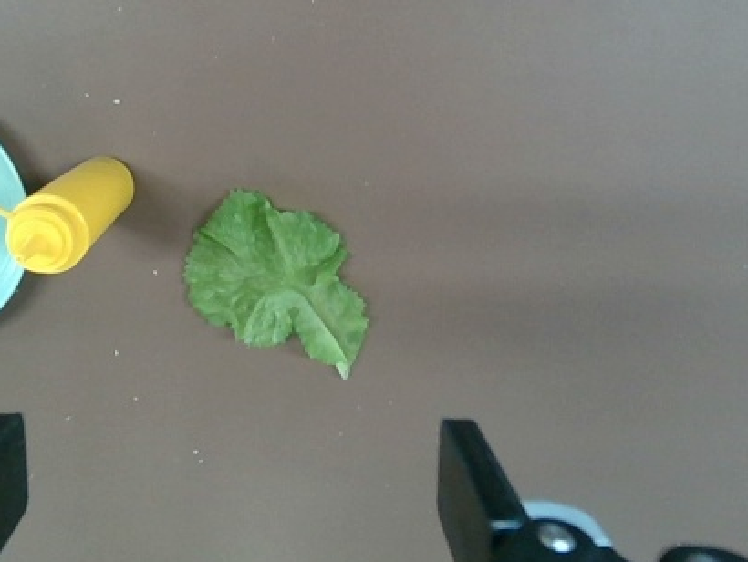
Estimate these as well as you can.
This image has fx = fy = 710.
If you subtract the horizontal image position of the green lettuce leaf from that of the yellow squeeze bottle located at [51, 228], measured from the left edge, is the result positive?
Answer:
no
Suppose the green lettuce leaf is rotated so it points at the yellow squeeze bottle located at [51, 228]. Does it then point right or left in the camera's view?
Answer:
left
